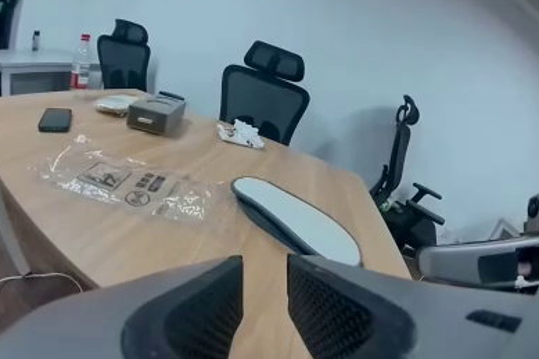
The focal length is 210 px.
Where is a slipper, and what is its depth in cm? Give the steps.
Position in the image: (295, 218)
Endpoints: (231, 185), (362, 263)
Size in the image = sqrt((362 - 231)^2 + (263 - 185)^2) = 152 px
True size ≈ 26.4 cm
Distance = focal length * true size / size in the image = 210 * 26.4 / 152 = 36.5 cm
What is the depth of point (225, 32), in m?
1.56
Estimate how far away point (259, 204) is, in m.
0.36
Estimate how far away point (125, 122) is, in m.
0.56
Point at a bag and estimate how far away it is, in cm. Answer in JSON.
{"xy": [112, 179], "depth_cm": 32.2}
